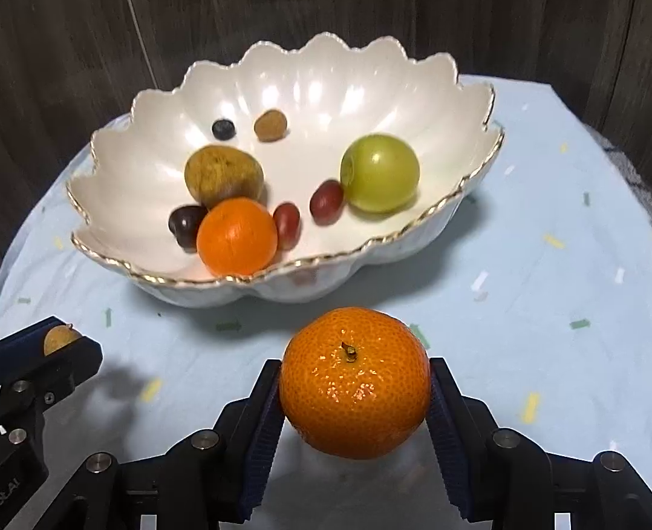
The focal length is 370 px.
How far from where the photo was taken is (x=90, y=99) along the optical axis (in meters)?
0.416

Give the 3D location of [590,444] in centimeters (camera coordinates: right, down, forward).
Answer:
(11.9, 8.3, 12.3)

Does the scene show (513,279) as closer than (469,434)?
No

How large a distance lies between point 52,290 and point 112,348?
0.094 meters

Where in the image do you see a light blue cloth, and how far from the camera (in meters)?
(590,290), 0.174 meters

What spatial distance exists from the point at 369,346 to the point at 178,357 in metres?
0.134

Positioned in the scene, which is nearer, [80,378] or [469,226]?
[80,378]

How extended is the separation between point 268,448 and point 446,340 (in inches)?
4.48

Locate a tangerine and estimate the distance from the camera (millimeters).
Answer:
(356,382), 91 millimeters

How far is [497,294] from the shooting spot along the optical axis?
0.186 metres

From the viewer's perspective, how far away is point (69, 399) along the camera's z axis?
175mm

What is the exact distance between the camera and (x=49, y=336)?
0.133 meters

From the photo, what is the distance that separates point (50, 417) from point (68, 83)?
0.448 metres

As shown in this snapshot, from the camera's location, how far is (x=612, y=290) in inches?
6.72

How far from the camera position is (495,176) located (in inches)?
9.72

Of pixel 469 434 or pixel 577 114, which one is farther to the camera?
pixel 577 114

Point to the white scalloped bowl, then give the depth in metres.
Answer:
(155, 126), 0.278 metres

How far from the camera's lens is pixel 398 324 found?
0.351 feet

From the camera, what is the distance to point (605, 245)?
190 millimetres

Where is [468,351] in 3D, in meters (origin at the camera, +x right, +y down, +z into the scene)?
(0.069, 0.042, 0.168)
